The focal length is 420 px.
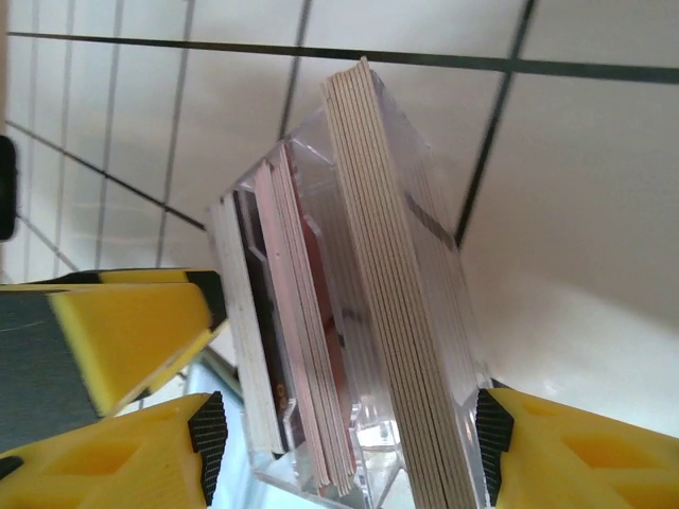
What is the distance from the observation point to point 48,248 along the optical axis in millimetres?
437

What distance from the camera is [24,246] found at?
1.626 feet

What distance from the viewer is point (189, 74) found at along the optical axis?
248 mm

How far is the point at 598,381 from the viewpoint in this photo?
0.394 ft

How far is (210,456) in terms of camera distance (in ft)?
0.280

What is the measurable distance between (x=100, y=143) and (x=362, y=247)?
336 millimetres

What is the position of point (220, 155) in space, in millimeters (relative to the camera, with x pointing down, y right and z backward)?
(-58, -66, -232)

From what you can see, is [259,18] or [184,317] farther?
[259,18]

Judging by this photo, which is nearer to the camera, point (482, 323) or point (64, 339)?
point (64, 339)

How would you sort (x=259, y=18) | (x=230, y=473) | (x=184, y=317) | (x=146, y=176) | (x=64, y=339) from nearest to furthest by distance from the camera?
(x=64, y=339) < (x=184, y=317) < (x=259, y=18) < (x=230, y=473) < (x=146, y=176)

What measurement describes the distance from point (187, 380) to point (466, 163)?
21.6 cm

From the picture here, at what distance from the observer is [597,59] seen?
116 mm

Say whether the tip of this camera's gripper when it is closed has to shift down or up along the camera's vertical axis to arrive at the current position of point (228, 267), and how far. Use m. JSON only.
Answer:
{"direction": "up", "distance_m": 0.032}

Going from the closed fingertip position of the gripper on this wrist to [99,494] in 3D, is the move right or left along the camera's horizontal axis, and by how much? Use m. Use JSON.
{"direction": "left", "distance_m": 0.034}

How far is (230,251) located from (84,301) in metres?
0.042

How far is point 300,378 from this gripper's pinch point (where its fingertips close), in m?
0.019

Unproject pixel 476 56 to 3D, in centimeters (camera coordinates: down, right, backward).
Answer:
(-6.7, 4.6, -13.7)

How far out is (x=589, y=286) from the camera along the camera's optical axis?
12.0 centimetres

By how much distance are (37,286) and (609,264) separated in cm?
16.6

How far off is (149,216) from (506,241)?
0.242 meters

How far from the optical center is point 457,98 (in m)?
0.142

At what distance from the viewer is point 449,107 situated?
145mm

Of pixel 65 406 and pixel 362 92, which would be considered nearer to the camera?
pixel 362 92

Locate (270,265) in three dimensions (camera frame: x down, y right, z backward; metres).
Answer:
(0.002, -0.018, -0.112)

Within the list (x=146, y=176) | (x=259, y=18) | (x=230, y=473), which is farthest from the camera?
(x=146, y=176)

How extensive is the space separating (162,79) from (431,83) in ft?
0.644

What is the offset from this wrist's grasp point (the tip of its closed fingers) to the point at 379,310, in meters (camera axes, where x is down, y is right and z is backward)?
(-0.025, 0.005, 0.015)
